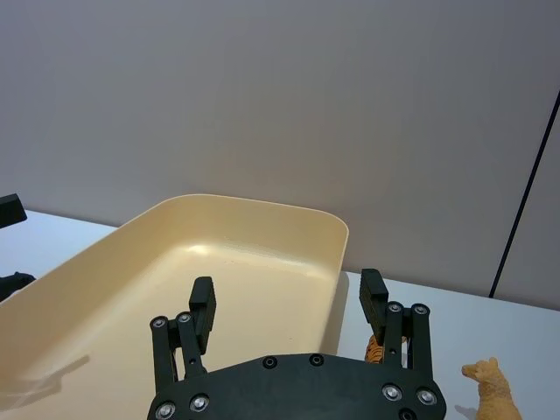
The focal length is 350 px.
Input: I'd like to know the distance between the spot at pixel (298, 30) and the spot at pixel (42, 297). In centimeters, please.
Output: approximately 34.8 cm
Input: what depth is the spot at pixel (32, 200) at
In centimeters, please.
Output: approximately 59.9 cm
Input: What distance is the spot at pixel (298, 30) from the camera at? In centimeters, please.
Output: approximately 34.3 cm
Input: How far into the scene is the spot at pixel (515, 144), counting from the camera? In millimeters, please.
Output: approximately 325 mm
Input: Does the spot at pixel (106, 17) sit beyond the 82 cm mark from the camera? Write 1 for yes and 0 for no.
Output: 0
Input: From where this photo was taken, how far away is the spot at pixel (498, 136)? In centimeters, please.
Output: approximately 32.7 cm
